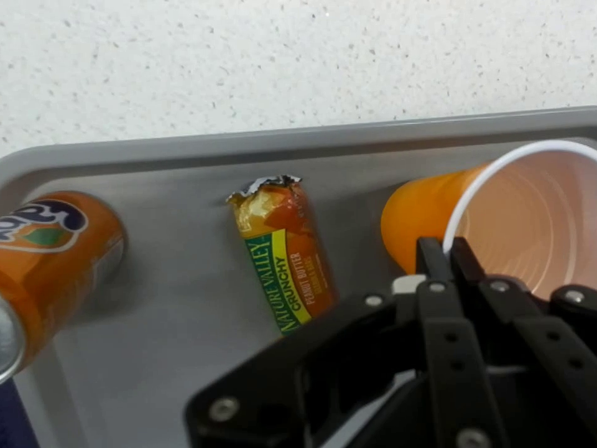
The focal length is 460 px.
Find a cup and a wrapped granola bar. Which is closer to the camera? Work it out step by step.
Cup: at (543, 218), depth ~ 21.6 cm
Wrapped granola bar: at (282, 261), depth ~ 26.1 cm
Compare the depths: 21.6 < 26.1
Closer: cup
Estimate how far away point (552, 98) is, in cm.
27.6
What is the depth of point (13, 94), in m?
0.25
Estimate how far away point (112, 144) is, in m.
0.25
